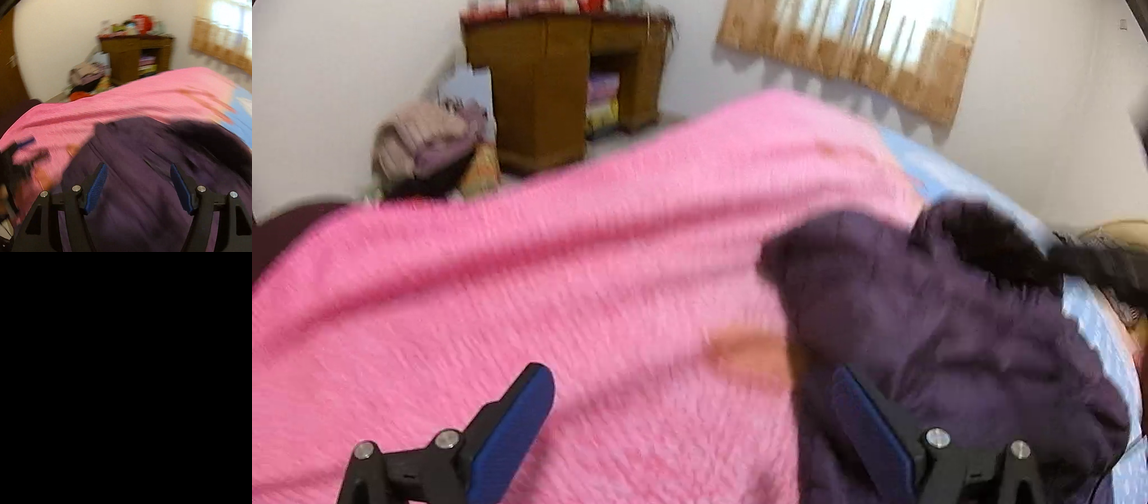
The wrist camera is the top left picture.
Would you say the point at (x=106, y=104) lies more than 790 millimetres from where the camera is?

no

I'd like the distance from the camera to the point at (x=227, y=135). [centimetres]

~16.9 centimetres

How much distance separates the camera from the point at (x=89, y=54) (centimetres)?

~141.8 centimetres

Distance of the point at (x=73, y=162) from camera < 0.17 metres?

no

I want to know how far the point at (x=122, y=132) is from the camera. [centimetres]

~24.6 centimetres

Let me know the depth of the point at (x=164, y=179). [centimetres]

~18.4 centimetres

